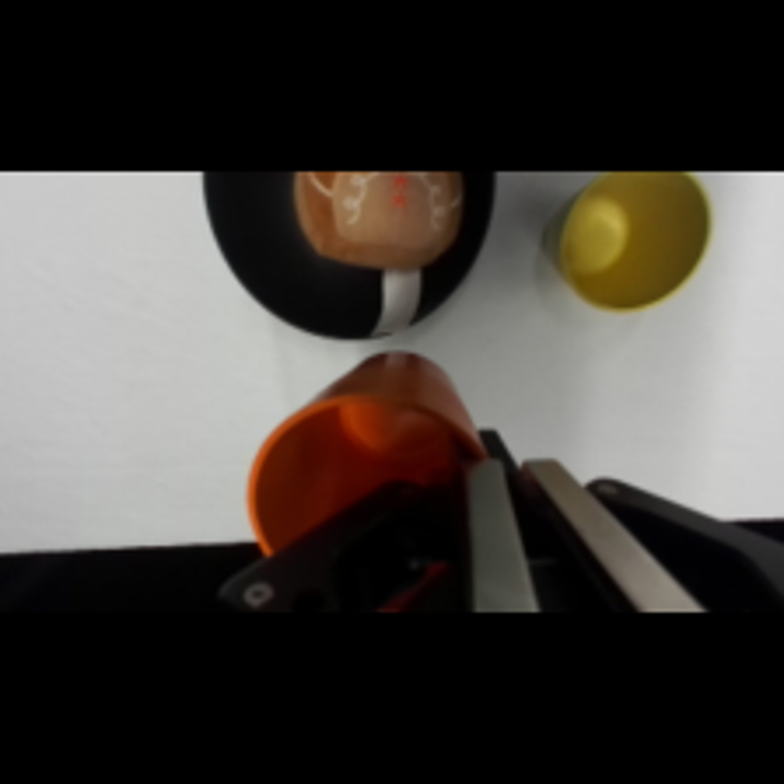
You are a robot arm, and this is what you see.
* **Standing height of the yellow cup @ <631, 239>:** 7.5 centimeters.
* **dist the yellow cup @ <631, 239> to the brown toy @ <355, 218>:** 19.7 centimeters.
